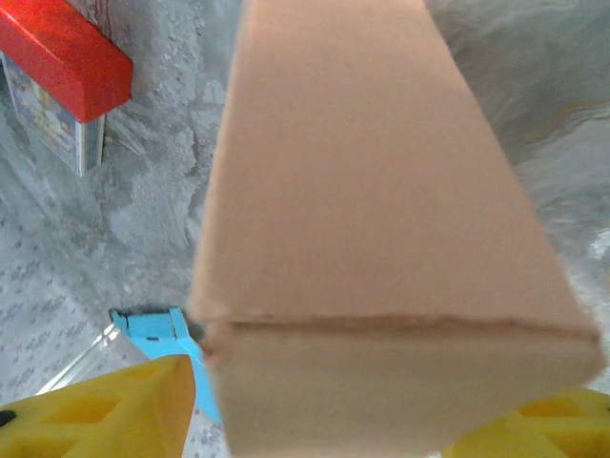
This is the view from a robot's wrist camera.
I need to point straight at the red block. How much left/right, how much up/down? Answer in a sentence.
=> You point straight at the red block after moving 4.5 in left and 3.0 in up.
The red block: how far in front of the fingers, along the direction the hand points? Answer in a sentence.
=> The approach depth from the fingertips to the red block is about 4.6 in.
